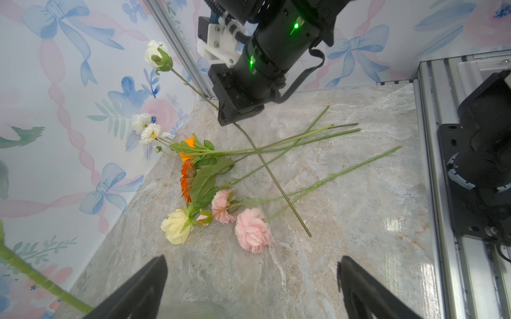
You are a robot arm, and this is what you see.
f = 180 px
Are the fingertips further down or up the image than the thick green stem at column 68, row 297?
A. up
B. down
A.
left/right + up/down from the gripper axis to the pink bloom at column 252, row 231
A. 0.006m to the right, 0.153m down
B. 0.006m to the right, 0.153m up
A.
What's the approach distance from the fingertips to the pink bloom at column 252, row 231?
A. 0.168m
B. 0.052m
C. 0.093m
A.
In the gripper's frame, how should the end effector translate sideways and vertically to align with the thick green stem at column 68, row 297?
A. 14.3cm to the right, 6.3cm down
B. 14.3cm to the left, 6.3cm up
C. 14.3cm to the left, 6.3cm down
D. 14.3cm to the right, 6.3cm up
C.
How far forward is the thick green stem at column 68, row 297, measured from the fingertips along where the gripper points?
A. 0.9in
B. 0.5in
A.
